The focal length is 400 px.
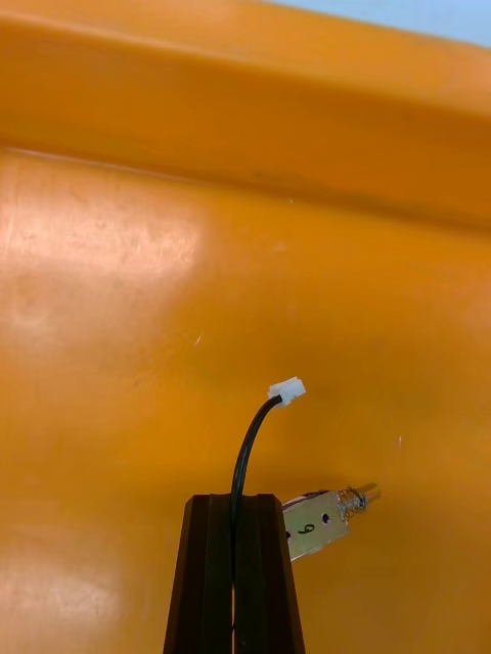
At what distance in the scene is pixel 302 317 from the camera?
15.2 centimetres

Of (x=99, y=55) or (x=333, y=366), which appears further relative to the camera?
(x=333, y=366)

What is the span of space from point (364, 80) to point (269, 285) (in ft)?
0.250

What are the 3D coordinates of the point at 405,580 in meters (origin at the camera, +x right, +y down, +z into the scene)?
(0.066, 0.102, 0.154)

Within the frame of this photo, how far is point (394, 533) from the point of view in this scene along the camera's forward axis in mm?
153

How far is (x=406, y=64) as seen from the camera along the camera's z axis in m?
0.089

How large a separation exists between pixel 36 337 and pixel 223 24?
0.116m

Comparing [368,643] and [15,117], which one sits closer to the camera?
[15,117]

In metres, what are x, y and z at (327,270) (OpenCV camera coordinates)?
(0.035, -0.018, 0.152)

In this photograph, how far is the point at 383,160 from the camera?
0.117 metres

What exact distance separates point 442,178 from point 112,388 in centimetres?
13.1

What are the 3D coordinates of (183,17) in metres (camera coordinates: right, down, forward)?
(-0.011, -0.063, 0.084)

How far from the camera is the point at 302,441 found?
0.497ft

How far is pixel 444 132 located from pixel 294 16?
46 mm

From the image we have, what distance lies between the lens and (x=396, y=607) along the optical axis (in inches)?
6.04

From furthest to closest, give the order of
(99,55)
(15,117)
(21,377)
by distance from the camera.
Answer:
1. (21,377)
2. (15,117)
3. (99,55)

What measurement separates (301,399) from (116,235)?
0.301 ft

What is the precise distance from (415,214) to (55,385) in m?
0.147

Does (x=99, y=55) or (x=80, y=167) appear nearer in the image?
(x=99, y=55)

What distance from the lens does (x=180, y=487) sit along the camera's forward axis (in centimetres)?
14.8

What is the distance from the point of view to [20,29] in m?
0.084

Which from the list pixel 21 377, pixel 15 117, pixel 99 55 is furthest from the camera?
pixel 21 377

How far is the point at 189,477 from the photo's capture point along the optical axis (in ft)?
0.488
